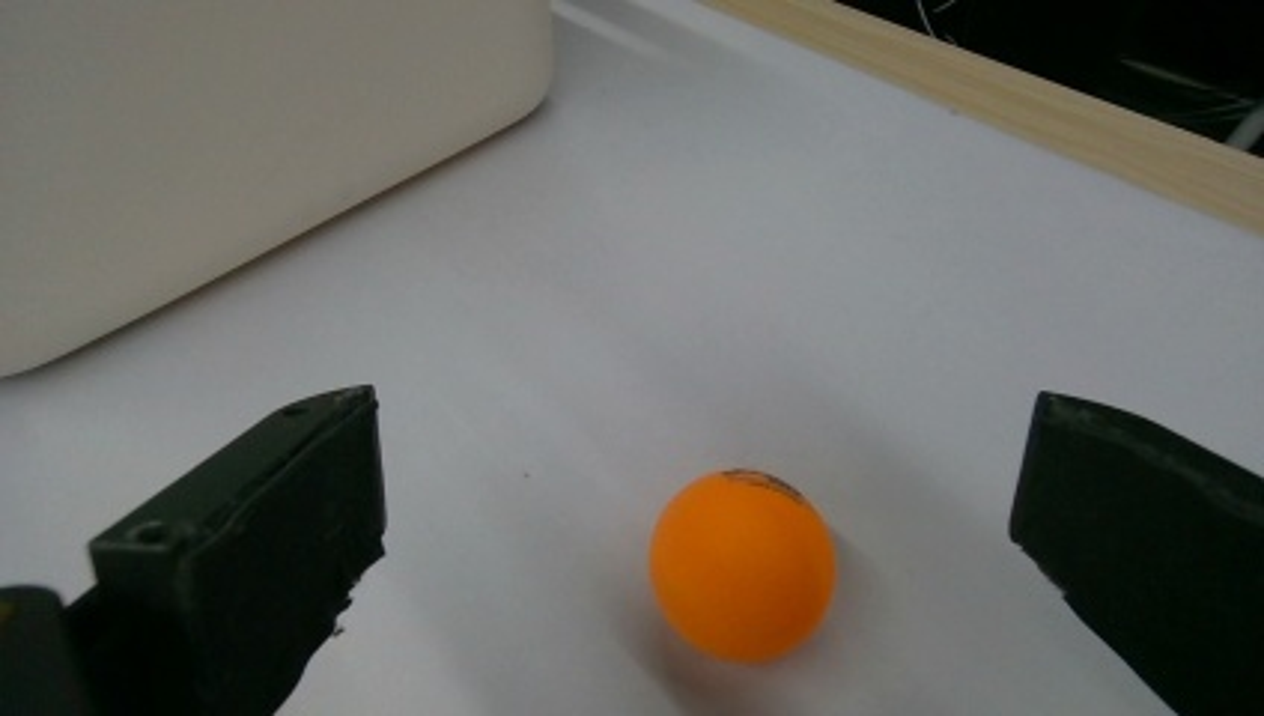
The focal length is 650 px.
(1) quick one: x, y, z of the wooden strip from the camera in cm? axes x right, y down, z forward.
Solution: [20.1, -11.5, 31.2]
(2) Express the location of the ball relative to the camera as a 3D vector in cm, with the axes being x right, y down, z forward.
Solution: [2.2, 4.1, 12.9]
